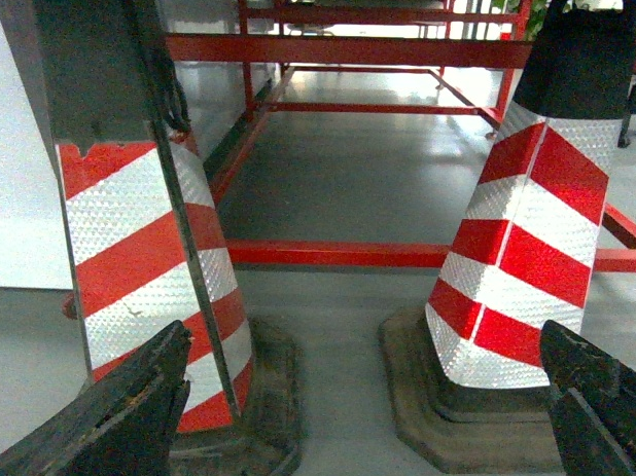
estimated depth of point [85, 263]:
18.4in
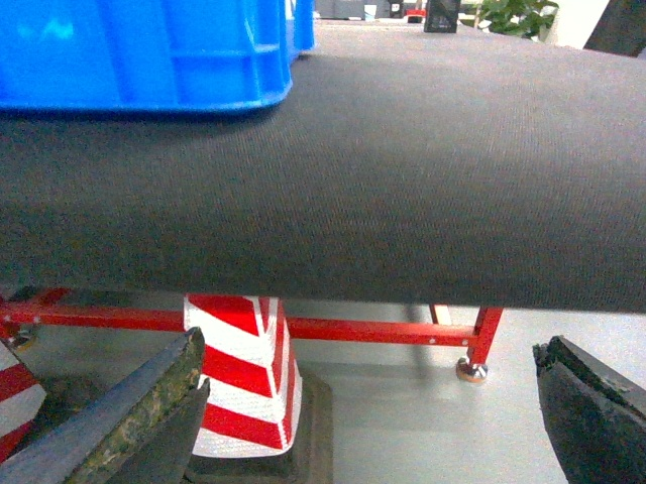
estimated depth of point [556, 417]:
3.7in
